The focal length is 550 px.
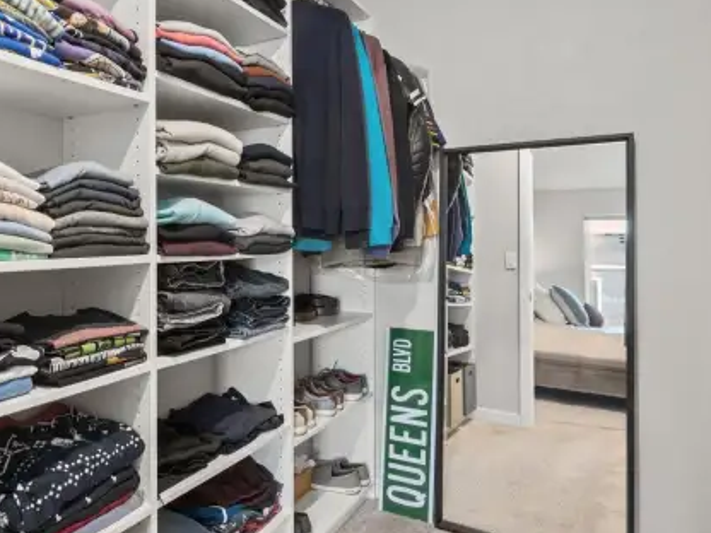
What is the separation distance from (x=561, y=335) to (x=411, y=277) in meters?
0.68

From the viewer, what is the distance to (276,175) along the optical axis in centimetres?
179

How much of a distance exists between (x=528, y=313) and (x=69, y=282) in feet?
5.79

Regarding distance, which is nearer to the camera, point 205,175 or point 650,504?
point 205,175

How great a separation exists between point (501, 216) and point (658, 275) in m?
0.63

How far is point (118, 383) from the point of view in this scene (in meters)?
1.36

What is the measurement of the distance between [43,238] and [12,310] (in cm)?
39

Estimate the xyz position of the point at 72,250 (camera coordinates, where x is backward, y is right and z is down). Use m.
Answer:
(-1.16, -0.62, -0.04)

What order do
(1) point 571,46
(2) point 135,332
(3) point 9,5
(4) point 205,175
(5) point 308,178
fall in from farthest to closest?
(1) point 571,46, (5) point 308,178, (4) point 205,175, (2) point 135,332, (3) point 9,5

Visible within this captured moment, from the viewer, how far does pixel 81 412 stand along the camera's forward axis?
4.64 ft

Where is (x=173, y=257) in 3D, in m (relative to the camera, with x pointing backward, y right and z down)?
(-1.40, -0.48, -0.02)

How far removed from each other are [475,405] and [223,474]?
3.88 feet

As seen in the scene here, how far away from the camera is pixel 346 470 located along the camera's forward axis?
2.52 m

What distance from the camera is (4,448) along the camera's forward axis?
1.18 meters

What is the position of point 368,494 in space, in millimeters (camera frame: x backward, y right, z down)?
(-2585, 57, 1095)

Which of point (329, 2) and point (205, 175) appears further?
point (329, 2)

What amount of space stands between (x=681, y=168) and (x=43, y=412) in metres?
2.27

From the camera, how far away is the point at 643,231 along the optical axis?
2.18 m

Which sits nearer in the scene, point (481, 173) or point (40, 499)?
point (40, 499)

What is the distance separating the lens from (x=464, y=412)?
2490 millimetres

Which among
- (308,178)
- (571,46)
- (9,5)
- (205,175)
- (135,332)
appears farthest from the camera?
(571,46)

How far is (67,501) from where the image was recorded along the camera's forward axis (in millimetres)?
1100

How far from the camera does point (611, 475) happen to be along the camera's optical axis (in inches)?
87.0
